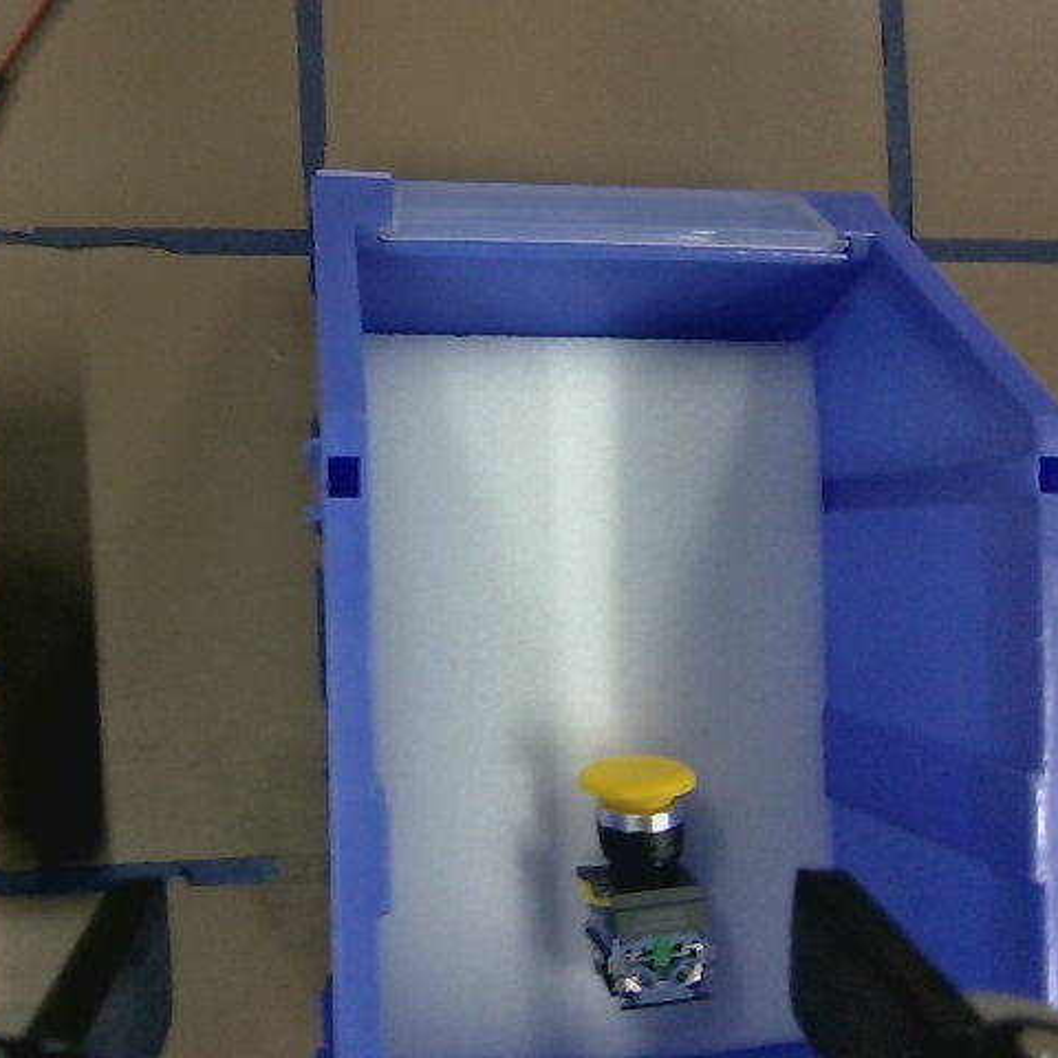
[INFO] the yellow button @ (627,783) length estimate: 37 millimetres.
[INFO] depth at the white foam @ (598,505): 371 millimetres.
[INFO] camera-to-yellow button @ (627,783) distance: 343 millimetres.
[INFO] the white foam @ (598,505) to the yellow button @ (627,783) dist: 98 millimetres.
